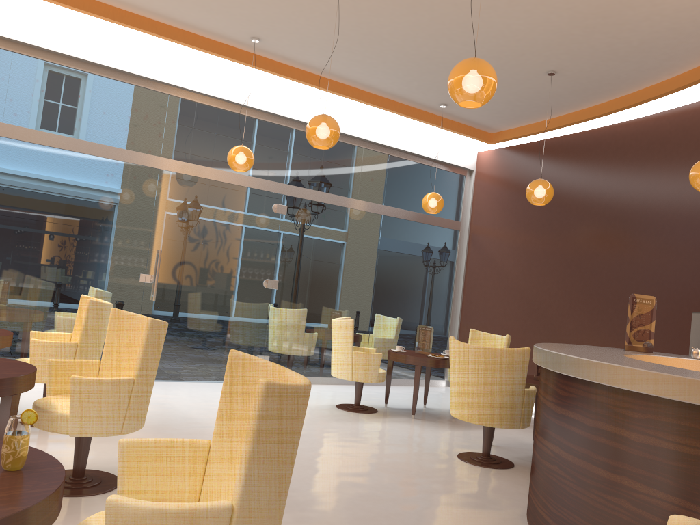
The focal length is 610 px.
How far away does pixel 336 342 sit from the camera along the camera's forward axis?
672cm

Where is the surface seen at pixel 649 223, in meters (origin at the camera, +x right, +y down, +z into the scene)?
(3.47, -0.46, 7.02)

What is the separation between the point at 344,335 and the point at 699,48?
452cm

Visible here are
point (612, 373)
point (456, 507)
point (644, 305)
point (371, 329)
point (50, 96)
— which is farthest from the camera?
point (371, 329)

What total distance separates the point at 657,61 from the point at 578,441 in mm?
4851

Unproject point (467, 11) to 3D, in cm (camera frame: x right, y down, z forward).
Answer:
(108, -232, 561)

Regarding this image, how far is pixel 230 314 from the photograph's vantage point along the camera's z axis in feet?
25.1

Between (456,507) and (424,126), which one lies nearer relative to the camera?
(456,507)

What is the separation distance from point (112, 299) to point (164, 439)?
5.09m

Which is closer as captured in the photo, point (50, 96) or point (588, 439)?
point (588, 439)

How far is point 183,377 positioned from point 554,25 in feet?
18.4

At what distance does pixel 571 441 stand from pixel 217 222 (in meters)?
5.50

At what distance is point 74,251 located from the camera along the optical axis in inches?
263

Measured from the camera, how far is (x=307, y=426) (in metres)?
5.70

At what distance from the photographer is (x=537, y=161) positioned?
8742 mm

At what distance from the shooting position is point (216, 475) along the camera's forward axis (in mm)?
2213

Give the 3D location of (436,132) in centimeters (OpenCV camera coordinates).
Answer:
(131, -198, 921)

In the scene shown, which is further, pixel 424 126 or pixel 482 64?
pixel 424 126

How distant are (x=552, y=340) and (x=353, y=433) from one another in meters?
3.68

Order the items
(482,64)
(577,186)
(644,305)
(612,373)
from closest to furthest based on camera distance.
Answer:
(612,373) → (482,64) → (644,305) → (577,186)

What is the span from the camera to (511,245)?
353 inches

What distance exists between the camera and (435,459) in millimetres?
5022

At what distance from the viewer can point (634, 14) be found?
532cm
